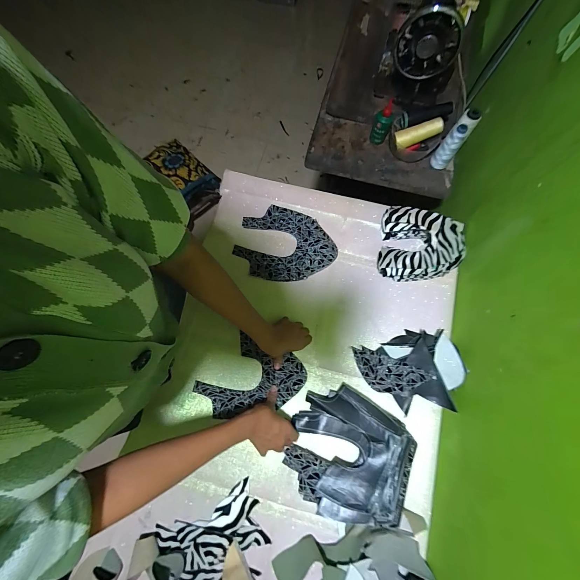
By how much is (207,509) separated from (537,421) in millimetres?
568

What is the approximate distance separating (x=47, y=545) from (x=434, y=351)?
0.599 meters

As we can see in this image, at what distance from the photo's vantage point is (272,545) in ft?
1.635

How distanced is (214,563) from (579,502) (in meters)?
0.563

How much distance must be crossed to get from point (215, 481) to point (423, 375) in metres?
0.460

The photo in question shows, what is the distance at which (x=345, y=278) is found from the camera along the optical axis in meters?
0.644

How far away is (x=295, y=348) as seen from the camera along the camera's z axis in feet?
1.764

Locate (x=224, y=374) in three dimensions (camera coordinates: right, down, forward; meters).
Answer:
(-0.142, 0.183, 0.585)

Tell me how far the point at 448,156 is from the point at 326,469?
0.775m

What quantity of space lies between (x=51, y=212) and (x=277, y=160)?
5.562 feet

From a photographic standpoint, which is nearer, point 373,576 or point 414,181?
point 373,576

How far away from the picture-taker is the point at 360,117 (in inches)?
30.06

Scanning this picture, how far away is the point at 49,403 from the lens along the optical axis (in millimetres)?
190

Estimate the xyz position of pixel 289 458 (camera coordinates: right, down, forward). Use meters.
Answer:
(0.000, 0.324, 0.518)

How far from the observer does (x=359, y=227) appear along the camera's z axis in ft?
2.206

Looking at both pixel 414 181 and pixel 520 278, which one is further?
pixel 414 181

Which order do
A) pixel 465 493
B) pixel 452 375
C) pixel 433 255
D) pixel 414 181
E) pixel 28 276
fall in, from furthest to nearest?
1. pixel 414 181
2. pixel 433 255
3. pixel 452 375
4. pixel 465 493
5. pixel 28 276

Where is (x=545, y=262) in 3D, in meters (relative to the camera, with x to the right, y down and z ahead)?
(0.396, -0.043, 0.419)

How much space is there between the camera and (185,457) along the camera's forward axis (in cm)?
35.1

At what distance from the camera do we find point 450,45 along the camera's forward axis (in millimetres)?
618

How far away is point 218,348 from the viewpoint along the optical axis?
0.597 metres

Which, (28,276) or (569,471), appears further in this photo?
(569,471)

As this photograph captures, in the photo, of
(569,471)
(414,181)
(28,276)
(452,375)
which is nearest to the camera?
(28,276)
